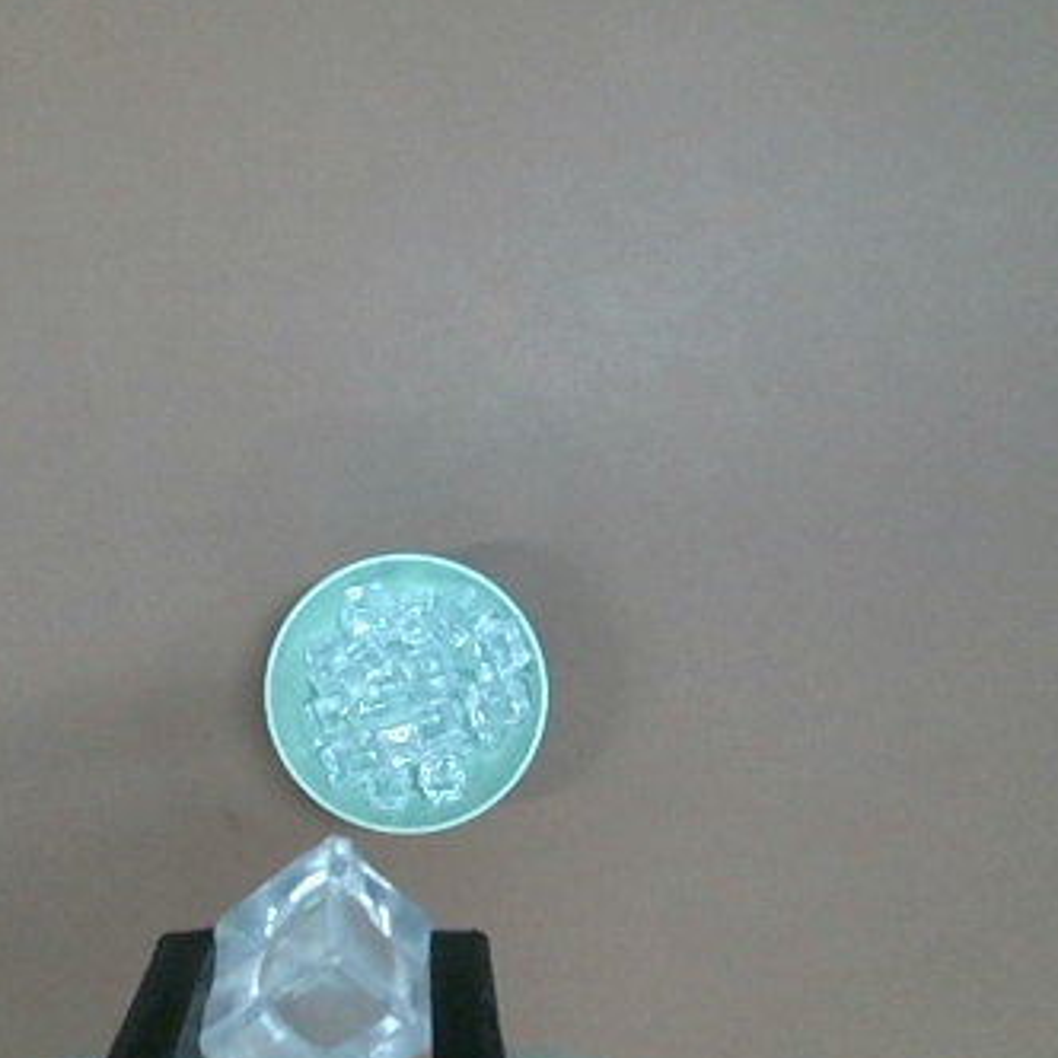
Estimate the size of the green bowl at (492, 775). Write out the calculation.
Real size ~ 13.6 cm
Opposite edges: (266, 694), (546, 694)
Size in pixels = 546 - 266 = 280 px
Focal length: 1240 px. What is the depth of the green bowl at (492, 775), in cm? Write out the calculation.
Depth = focal length * real size / size in pixels = 1240 * 13.6 / 280 = 60.2 cm
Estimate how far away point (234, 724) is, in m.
0.643
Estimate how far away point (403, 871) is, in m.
0.644
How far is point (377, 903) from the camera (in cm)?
16.3
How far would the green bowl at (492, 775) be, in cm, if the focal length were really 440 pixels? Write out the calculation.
Depth = focal length * real size / size in pixels = 440 * 13.6 / 280 = 21.4 cm
